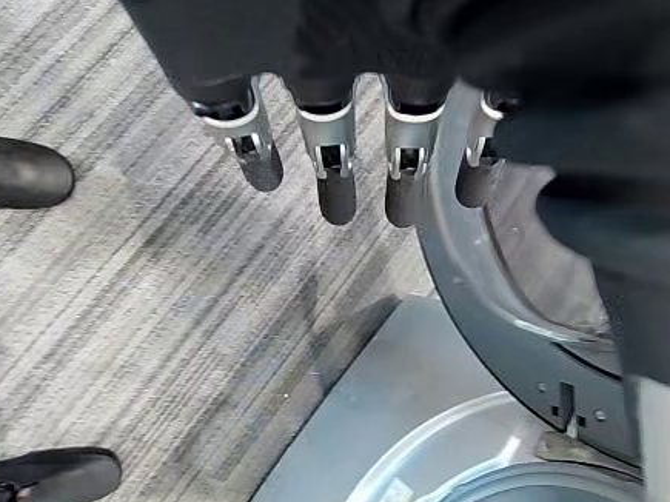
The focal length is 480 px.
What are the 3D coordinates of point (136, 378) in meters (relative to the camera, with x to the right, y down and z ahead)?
(-0.220, 0.144, 0.553)

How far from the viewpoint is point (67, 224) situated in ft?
1.75

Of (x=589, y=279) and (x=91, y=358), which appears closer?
(x=589, y=279)

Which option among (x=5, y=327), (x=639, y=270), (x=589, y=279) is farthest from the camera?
(x=5, y=327)

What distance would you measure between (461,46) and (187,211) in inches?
21.26

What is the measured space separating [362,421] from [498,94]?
504 mm

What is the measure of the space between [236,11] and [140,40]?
0.55 meters

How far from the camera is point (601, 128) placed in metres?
0.05

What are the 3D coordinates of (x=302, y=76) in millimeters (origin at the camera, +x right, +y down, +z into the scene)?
(-5, -28, 82)

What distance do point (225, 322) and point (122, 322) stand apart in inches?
4.21

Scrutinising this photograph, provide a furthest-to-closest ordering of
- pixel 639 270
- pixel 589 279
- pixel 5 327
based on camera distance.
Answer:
pixel 5 327
pixel 589 279
pixel 639 270

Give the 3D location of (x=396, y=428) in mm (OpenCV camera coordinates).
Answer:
(63, 184, 476)

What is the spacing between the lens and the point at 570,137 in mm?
52

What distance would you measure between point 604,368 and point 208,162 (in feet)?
1.50

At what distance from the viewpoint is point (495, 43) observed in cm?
5.4

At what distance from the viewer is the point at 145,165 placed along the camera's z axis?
1.822 feet

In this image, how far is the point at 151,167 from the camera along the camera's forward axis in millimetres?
558

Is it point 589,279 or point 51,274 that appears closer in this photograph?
point 589,279

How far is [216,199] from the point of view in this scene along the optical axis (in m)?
0.58

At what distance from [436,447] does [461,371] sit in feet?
0.27

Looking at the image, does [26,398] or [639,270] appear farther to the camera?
[26,398]

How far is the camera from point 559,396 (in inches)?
13.29

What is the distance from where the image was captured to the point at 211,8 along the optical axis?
7.1 cm
